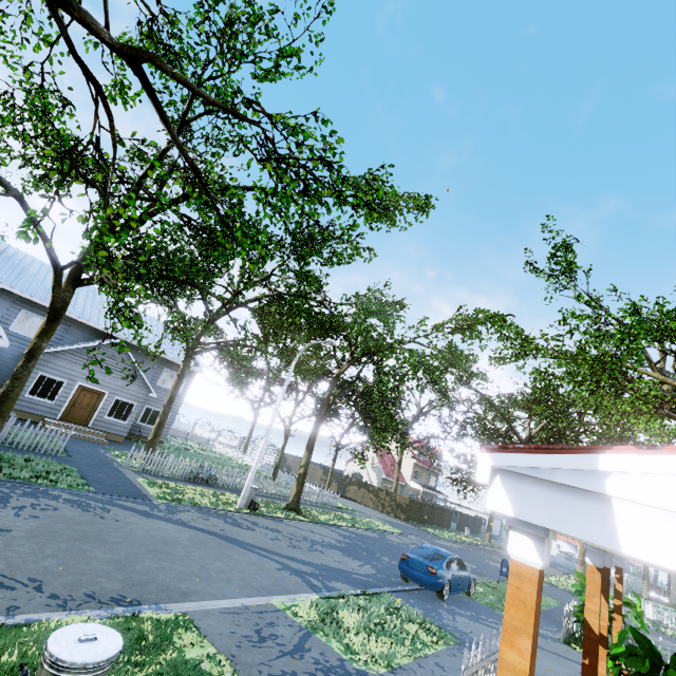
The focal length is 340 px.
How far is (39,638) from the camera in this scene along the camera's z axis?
4.35m

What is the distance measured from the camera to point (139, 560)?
7.69m

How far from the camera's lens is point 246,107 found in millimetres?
6062

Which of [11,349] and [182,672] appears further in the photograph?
[11,349]

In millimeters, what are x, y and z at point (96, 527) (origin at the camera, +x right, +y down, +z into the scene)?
(-6148, 4829, 8609)

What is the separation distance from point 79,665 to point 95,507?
869 centimetres

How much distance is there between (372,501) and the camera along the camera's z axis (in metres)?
37.1

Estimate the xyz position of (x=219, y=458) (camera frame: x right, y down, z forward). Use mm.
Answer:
(-10953, 11148, 31156)

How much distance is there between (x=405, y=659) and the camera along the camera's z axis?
278 inches

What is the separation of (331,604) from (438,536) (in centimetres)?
2746

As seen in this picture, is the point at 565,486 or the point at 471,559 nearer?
the point at 565,486

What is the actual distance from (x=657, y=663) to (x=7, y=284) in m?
28.4

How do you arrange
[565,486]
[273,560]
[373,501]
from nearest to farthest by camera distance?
[565,486], [273,560], [373,501]

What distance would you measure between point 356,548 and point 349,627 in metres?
8.93

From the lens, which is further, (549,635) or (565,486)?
(549,635)

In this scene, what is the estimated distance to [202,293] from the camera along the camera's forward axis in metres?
14.0

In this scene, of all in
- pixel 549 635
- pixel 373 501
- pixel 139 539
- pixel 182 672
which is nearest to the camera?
pixel 182 672

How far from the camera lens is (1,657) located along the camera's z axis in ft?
13.3

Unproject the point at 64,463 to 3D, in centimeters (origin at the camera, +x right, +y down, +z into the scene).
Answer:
(-1053, 483, 1304)

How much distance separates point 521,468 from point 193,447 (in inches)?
1398

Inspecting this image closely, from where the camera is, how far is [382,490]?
36906 mm

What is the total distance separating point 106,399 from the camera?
20.8 metres

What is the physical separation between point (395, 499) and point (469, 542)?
850cm
